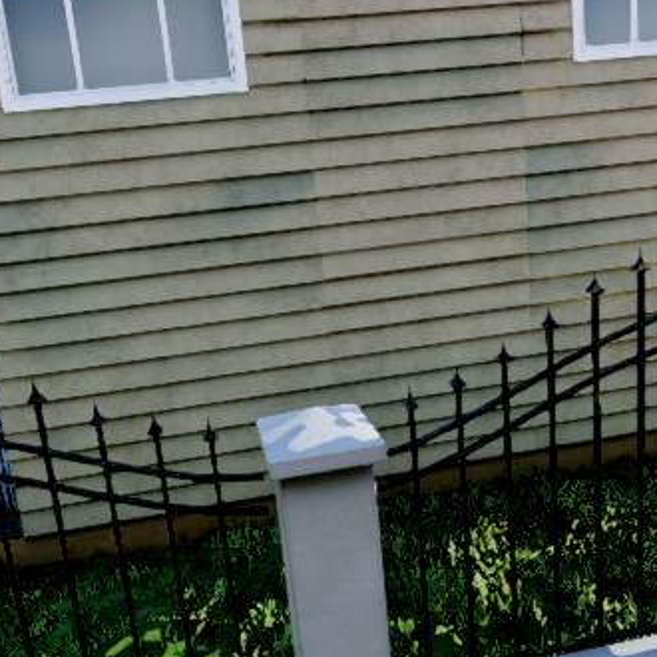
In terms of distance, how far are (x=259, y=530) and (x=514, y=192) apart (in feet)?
13.3

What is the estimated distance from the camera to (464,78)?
571 cm

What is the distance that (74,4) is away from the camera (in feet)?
16.3

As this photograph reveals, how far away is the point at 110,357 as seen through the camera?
5.57m

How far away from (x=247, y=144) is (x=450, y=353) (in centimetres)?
275

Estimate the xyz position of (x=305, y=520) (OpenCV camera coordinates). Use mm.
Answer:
(-91, 707, 2390)

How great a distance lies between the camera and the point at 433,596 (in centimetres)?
506

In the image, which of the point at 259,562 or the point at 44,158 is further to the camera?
the point at 259,562

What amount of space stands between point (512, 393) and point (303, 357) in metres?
3.44

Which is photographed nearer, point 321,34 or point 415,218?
point 321,34

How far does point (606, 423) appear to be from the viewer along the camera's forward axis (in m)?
6.78

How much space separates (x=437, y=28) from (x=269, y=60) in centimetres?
151

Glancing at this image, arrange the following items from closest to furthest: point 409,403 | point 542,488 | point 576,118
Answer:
1. point 409,403
2. point 576,118
3. point 542,488

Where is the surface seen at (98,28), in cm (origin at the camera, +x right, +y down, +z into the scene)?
(-190, -247, 504)

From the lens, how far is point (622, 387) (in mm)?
6719

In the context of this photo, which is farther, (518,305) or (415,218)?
(518,305)

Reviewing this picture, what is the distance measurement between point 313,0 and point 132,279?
9.33 ft

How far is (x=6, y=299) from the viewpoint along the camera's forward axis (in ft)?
17.3

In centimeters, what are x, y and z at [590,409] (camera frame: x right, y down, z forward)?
(265, 81, 670)

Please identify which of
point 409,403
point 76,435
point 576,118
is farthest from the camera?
point 576,118

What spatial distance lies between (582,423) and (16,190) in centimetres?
582

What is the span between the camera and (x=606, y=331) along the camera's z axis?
6554 millimetres

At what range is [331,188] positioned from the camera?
5.66 m
